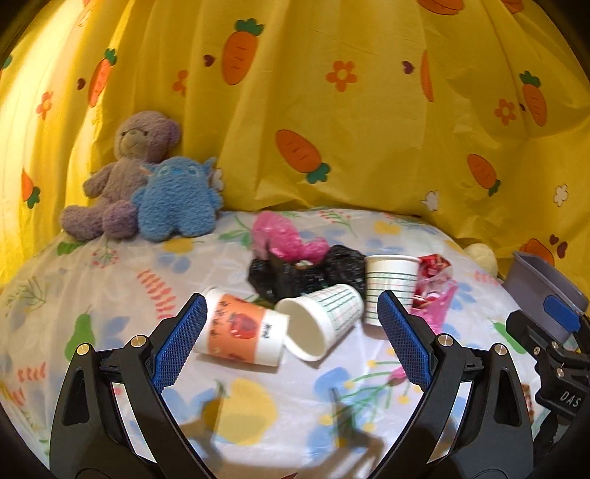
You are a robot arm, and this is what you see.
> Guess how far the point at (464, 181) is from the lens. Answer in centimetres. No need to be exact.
50
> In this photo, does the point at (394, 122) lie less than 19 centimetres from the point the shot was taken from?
No
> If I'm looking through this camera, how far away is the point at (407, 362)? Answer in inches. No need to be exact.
3
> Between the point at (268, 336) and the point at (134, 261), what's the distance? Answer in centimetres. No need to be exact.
29
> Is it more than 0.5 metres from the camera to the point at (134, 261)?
No
